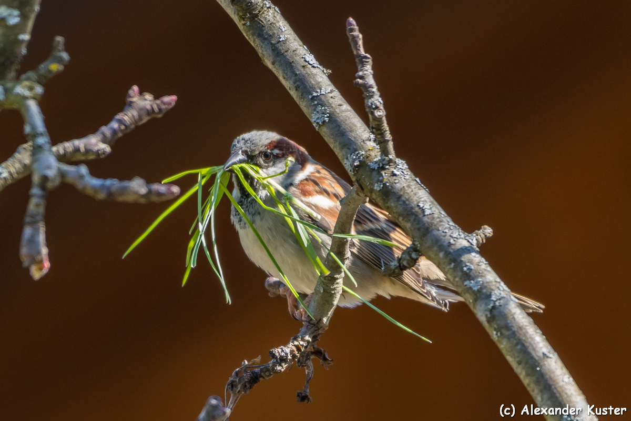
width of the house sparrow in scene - 57 millimetres.
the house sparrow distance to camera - 337 millimetres.
